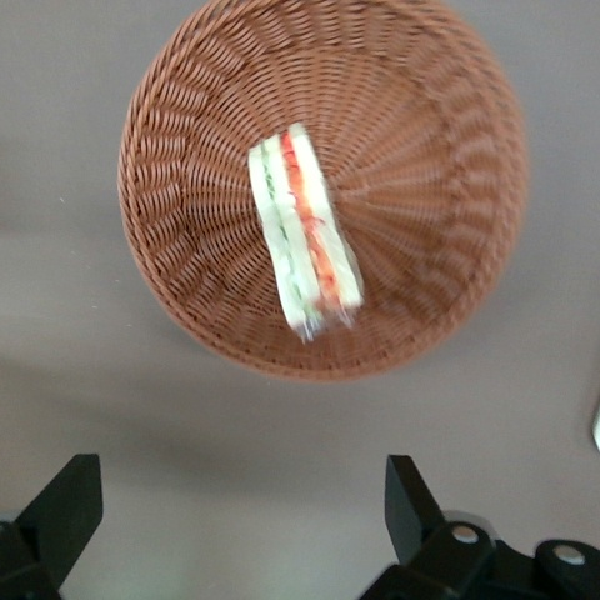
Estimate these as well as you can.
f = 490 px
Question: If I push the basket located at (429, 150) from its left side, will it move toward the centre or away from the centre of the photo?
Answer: away from the centre

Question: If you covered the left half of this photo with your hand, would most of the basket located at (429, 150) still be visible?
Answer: yes

